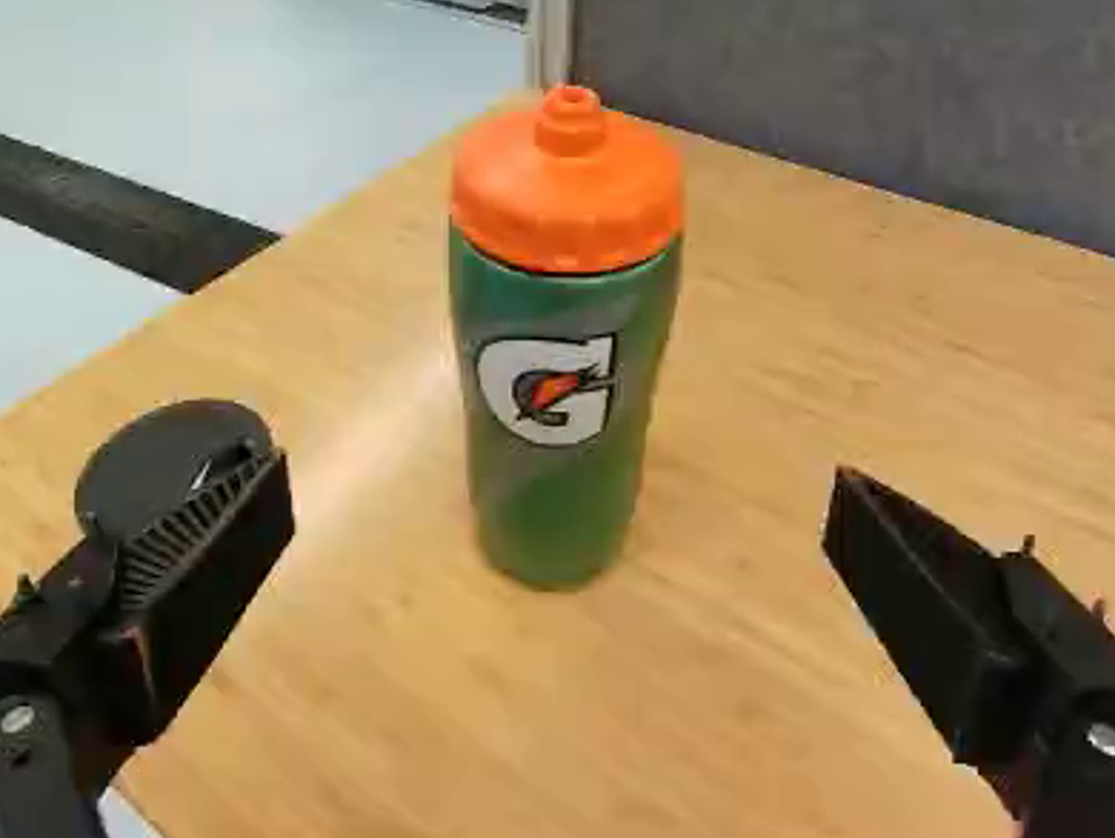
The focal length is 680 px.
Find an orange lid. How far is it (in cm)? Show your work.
Location: (567, 181)
Opposite edges: (456, 180), (681, 180)
Apparent size = 681 - 456 = 225 px
Real size ≈ 6.3 cm
Distance from the camera = focal length · real size / apparent size = 680 · 6.3 / 225 = 19.0 cm
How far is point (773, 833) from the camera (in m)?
0.247
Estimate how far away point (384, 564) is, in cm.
32.0
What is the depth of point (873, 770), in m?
0.262
